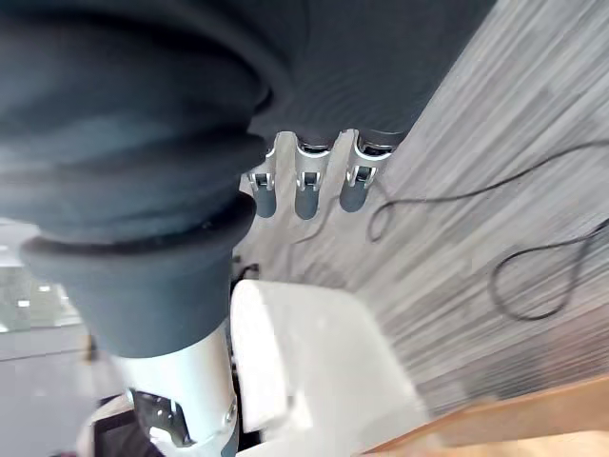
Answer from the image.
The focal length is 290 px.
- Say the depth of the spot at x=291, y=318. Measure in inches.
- Around 32.5 inches
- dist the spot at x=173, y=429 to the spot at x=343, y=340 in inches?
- Around 33.2 inches
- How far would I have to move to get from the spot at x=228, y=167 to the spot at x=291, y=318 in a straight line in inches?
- Around 31.8 inches
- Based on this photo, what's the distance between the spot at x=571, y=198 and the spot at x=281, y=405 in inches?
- Around 29.5 inches
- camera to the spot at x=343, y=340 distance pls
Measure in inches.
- Around 33.8 inches
